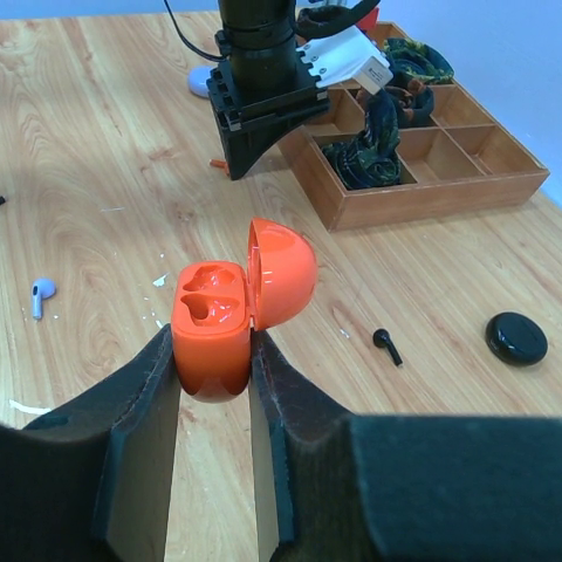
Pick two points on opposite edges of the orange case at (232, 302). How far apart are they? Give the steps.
Physical size ≈ 4.7 cm
Edges: (179, 375), (288, 228)
Size in pixels = √((288 − 179)² + (375 − 228)²) = 183 px
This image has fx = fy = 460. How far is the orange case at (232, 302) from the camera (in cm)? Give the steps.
Depth = focal length × physical size / size in pixels = 460 × 4.7 / 183 = 11.8 cm
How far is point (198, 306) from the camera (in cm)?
12.5
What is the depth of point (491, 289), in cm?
43.6
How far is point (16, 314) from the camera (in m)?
0.34
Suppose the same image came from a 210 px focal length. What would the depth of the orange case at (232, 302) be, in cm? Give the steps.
Depth = focal length × physical size / size in pixels = 210 × 4.7 / 183 = 5.4 cm
